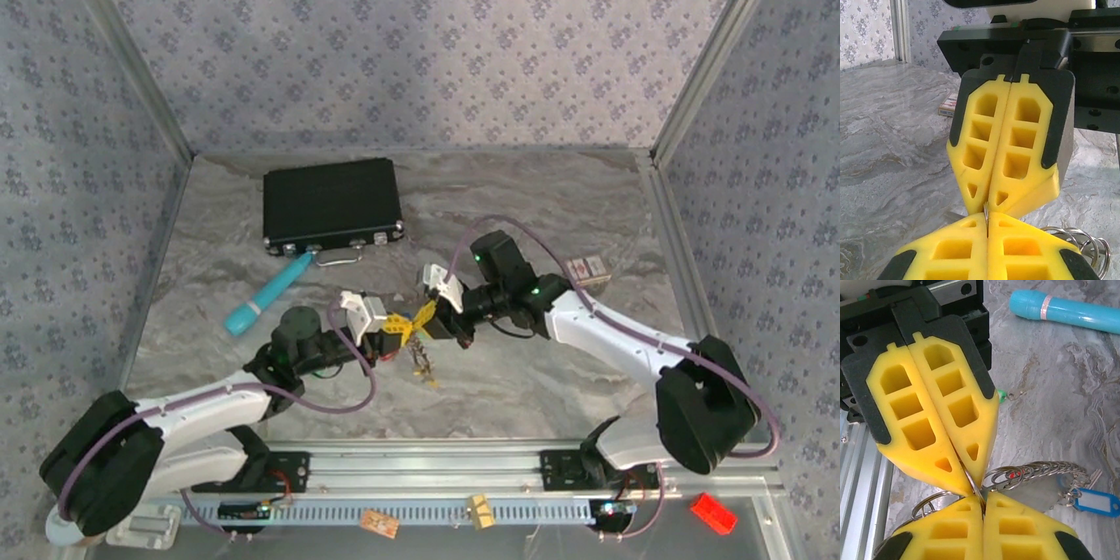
[request] How deep is the keys @ (1096, 501) relative to the fingertips, in the gripper's pointing direction?
[reply] 0.093 m
[request] In this wrist-cam shot, is the keys @ (1096, 501) on the left or the right side of the fingers?
[reply] right
